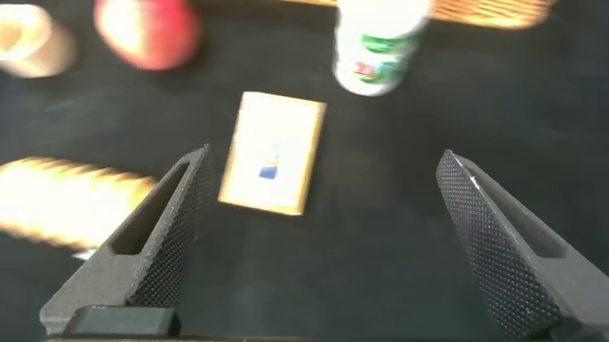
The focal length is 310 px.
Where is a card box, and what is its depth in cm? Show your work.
Position in the image: (274, 153)
Endpoints: (260, 209), (284, 96)
Apparent size = sqrt((284 - 260)^2 + (209 - 96)^2) = 116 px
Real size ≈ 9.6 cm
Depth = focal length * real size / apparent size = 310 * 9.6 / 116 = 25.7 cm
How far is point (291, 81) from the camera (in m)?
0.28
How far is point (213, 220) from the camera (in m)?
0.26
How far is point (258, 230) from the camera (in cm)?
25.6
